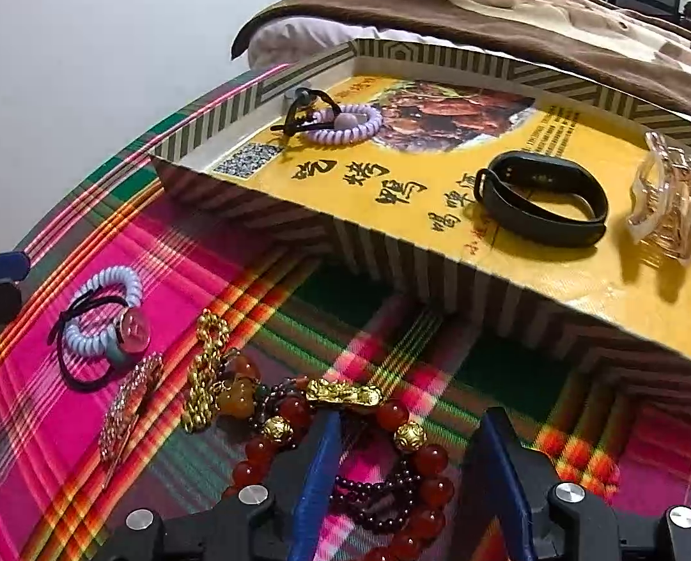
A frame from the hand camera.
Question: What is the depth value of the rhinestone clip located at <130, 403>? Answer in cm.
Answer: 13.8 cm

Question: At what distance from the camera does the yellow box lid located at <398, 275> appear? Answer in cm.
Answer: 14.7 cm

Question: Depth estimate for the surface at <560, 46>, please. Answer in cm.
Answer: 53.5 cm

Question: Which one is farther, camera-wise: the surface at <610, 20> or the surface at <255, 381>?
Answer: the surface at <610, 20>

Question: farther from camera: the surface at <283, 57> than the surface at <344, 117>?
Answer: yes

Question: How long would a straight line from the yellow box lid located at <398, 275> to the surface at <610, 20> be? Answer in cm.
Answer: 106.5 cm

Question: Need depth of the surface at <636, 36> from the camera. Answer in cm.
Answer: 65.0 cm

